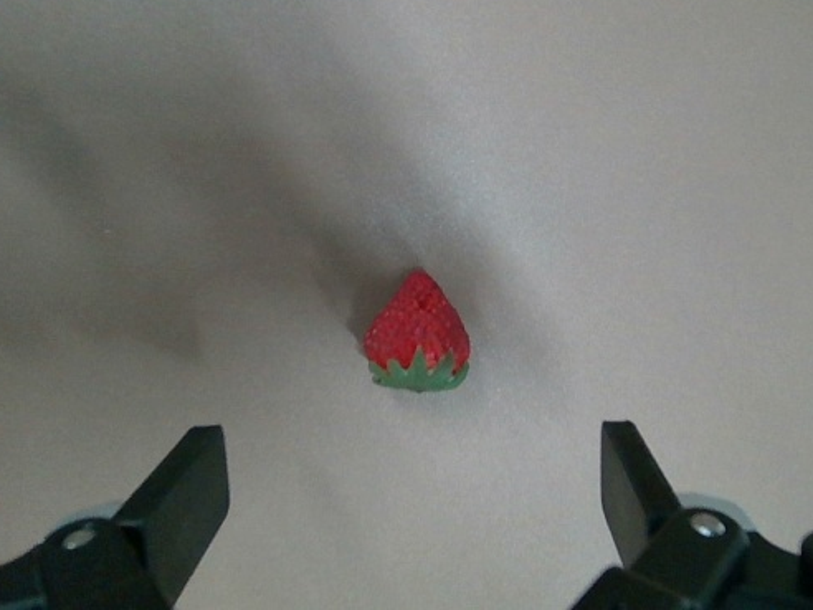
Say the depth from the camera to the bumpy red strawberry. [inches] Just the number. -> 7.0
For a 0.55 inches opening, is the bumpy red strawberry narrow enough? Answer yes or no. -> no
